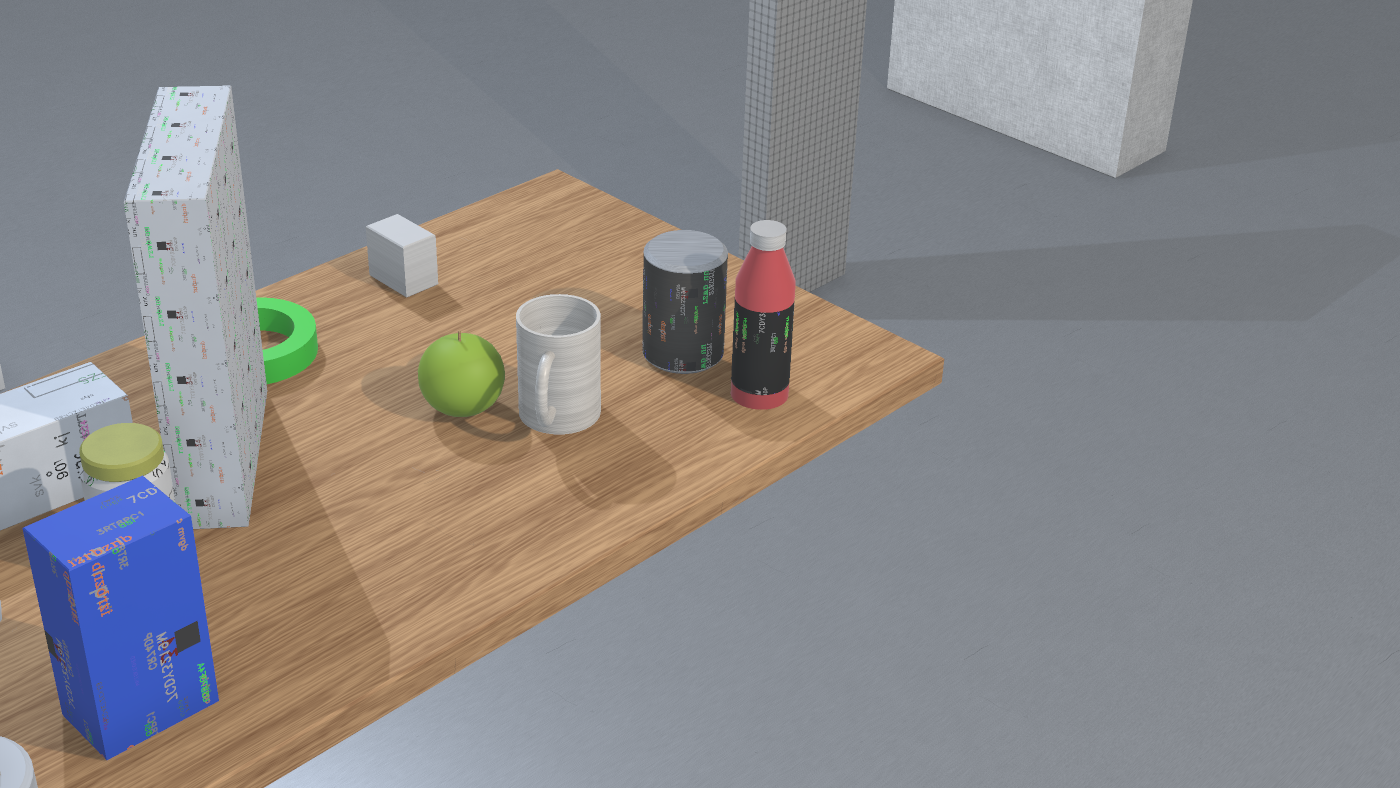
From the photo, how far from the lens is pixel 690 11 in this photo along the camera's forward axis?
13.265 ft

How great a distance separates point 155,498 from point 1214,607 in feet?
5.11

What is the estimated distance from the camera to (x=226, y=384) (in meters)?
1.38

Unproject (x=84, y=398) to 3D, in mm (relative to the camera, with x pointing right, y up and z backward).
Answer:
(-484, -4, -1462)

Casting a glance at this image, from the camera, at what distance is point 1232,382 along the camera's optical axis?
2.83 m

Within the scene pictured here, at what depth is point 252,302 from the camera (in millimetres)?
1540

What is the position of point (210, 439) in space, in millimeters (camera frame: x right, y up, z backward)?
(-371, -34, -1409)

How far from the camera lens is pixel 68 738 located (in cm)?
125.6

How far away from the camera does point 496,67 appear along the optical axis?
3.76 meters

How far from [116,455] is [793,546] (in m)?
1.26

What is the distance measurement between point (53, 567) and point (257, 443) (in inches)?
14.67

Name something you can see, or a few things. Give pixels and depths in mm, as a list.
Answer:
- bottle (763, 320): 1567 mm
- mug (559, 363): 1538 mm

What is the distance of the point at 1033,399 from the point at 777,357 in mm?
1265

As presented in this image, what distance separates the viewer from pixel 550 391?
1553 mm

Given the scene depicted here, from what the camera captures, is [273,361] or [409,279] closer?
[273,361]

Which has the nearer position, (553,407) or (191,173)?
(191,173)

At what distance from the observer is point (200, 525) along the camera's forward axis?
1451 millimetres

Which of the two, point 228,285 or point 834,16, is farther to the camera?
point 834,16
